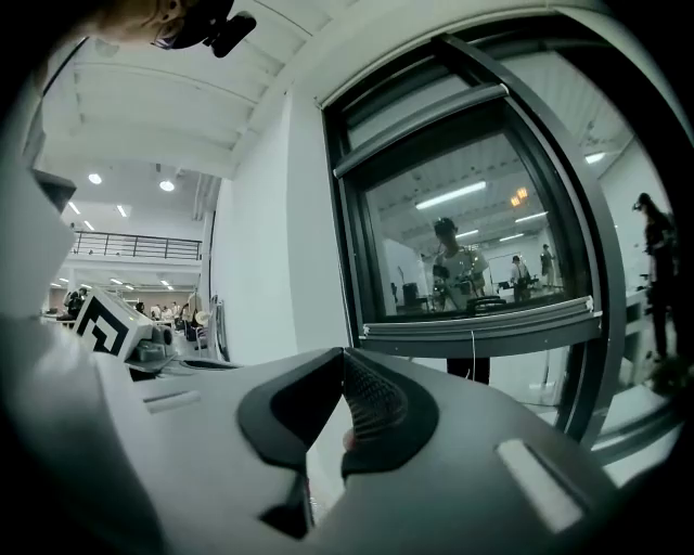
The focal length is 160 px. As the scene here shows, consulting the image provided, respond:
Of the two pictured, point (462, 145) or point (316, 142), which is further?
point (316, 142)

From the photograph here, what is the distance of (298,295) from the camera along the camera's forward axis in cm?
49.1

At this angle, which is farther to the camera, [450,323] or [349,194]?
[349,194]

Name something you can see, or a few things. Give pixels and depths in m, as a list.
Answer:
- bar (477, 323): 0.385 m

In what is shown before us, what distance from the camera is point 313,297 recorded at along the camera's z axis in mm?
530

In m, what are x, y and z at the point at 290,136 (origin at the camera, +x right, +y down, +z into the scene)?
(-0.257, -0.603, 0.581)

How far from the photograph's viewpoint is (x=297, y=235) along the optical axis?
1.733 ft

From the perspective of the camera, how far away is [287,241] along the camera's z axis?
19.72 inches

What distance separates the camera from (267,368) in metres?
0.070

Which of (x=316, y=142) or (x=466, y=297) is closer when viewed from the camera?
(x=466, y=297)

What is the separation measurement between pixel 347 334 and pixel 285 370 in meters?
0.567

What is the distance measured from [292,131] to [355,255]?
64.4 cm

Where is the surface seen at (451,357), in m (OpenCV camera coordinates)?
(0.304, 0.250, 0.403)

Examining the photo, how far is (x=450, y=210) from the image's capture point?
486 mm

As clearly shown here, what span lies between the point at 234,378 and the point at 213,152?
198.1cm

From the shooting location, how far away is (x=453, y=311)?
1.535 ft

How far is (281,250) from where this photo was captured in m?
0.523

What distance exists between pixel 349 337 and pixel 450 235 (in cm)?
51.7
